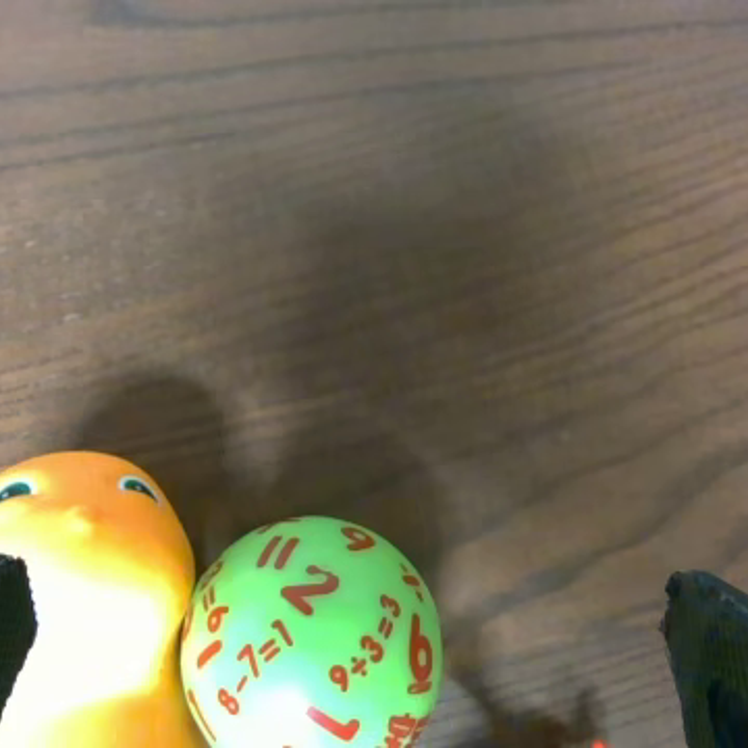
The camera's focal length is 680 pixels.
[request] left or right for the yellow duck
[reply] left
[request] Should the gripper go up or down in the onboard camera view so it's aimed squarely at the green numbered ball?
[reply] down
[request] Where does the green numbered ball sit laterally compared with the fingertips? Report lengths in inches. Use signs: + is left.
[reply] +0.3
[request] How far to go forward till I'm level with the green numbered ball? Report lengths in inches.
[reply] 1.5
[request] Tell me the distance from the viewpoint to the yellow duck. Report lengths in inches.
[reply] 6.1
